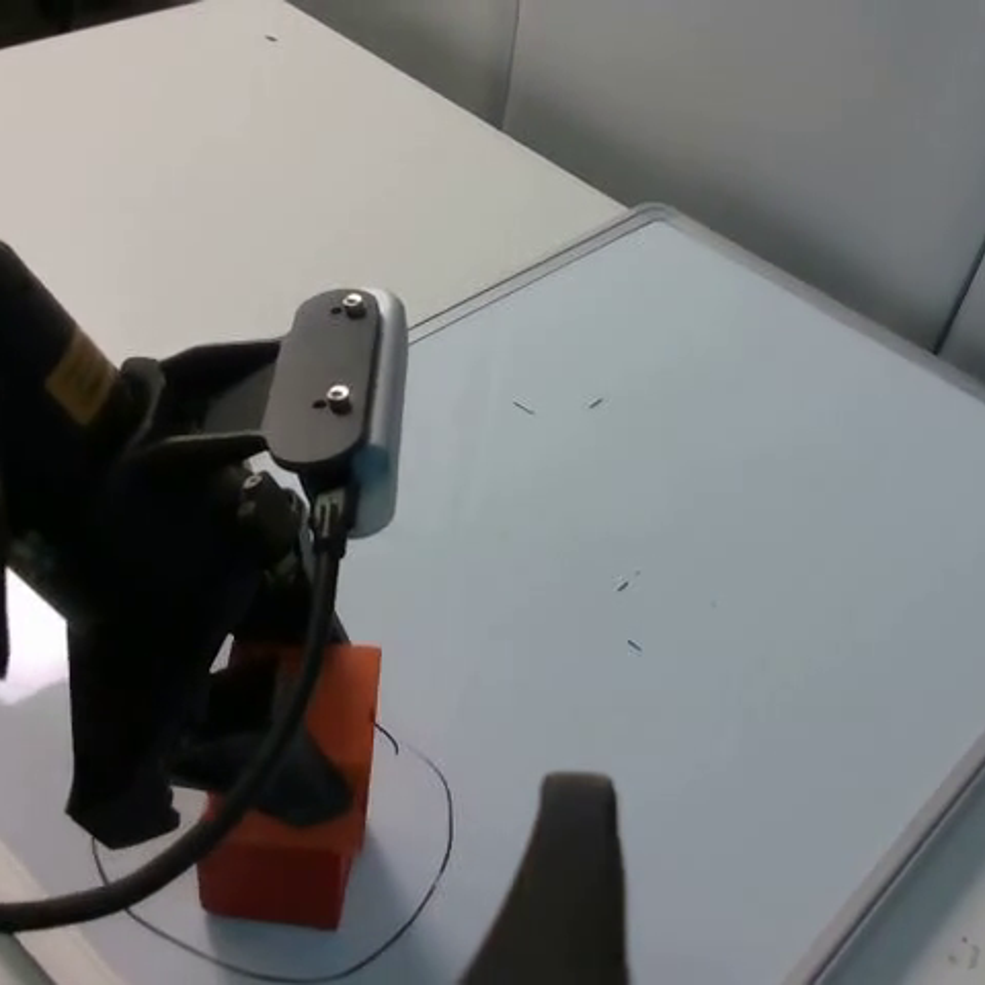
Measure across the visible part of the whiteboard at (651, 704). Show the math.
True span ≈ 27.8 cm
Edges: (366, 542), (914, 853)
Apparent span = √((914 − 366)² + (853 − 542)²) = 630 px
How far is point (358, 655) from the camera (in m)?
0.42
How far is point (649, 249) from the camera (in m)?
0.82
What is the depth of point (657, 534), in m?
0.63
